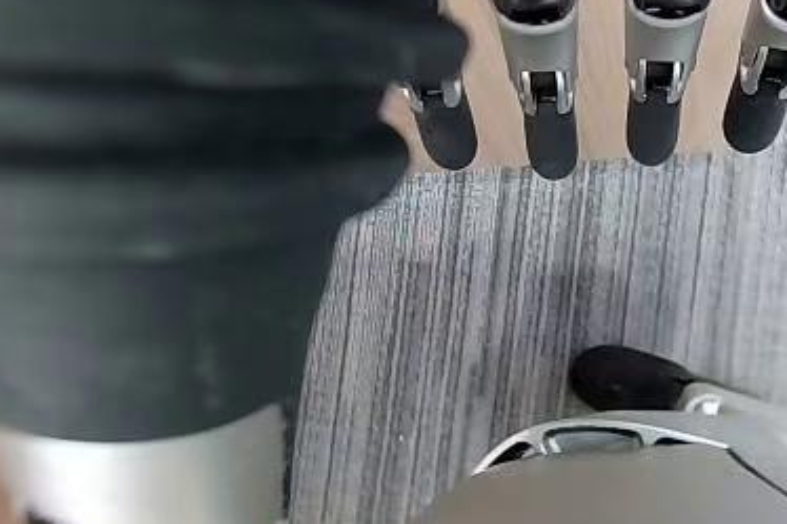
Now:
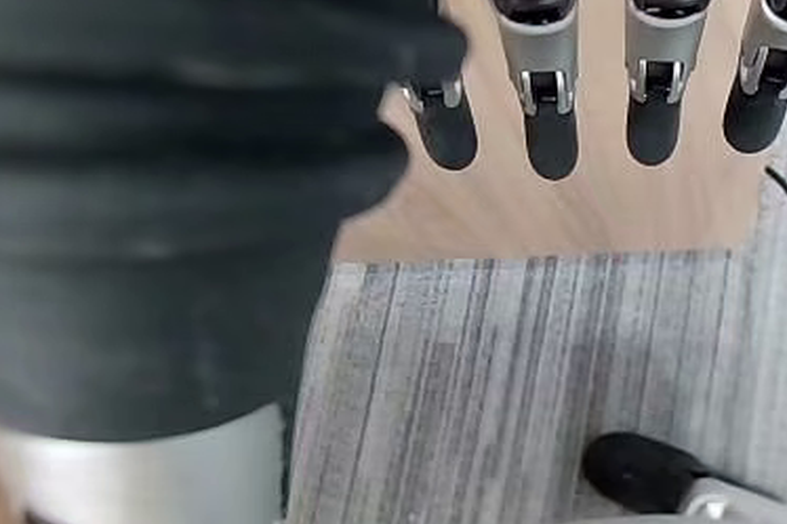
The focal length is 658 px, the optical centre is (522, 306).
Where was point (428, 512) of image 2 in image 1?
[418, 433]
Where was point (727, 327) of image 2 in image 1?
[709, 234]
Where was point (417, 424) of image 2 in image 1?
[399, 347]
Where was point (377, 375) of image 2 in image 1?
[354, 300]
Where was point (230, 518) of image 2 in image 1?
moved
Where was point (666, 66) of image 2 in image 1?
on the gripper
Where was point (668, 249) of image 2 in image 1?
hidden
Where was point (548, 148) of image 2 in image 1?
on the gripper
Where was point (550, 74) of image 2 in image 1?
on the gripper
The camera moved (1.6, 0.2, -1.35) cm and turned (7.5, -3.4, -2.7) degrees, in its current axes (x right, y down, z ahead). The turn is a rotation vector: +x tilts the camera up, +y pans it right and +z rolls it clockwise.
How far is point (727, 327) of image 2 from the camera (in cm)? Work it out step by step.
In image 1: (709, 234)
Lens distortion: small
Without the rotation = (709, 234) rotated by (-7.5, 3.4, 2.7) degrees = (752, 330)
Disparity in x = 752 - 727 = 25 px
Pixels from centre = 752 - 522 = 230 px
Depth = (focal length * move right - pixels from centre * move ahead) / disparity = (658 * 1.6 - 230 * (-1.35)) / 25 = (1052.8 - (-310.5)) / 25 = 1363.3 / 25 = 54.5 cm
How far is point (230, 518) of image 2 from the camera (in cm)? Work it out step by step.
In image 1: it moved, so can't triangulate
Depth by eye ≈ 8.5 cm
